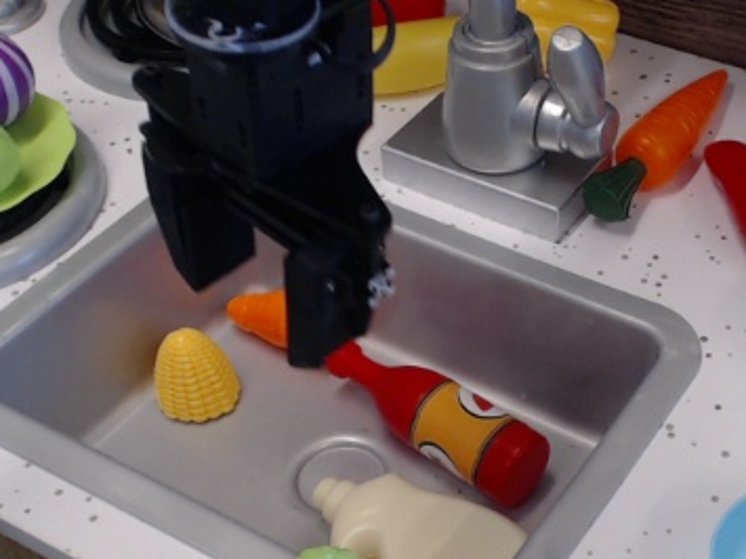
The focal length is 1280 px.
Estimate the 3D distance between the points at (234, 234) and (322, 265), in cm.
7.7
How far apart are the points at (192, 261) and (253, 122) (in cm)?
8.3
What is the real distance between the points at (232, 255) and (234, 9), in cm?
11.7
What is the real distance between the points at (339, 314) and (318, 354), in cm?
1.5
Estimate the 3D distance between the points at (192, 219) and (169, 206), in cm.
0.9
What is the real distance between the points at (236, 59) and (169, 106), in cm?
6.1
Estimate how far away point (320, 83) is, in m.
0.351
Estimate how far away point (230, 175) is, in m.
0.359
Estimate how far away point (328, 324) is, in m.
0.373
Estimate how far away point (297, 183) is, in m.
0.356
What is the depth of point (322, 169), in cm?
36.1
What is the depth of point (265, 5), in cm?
31.8
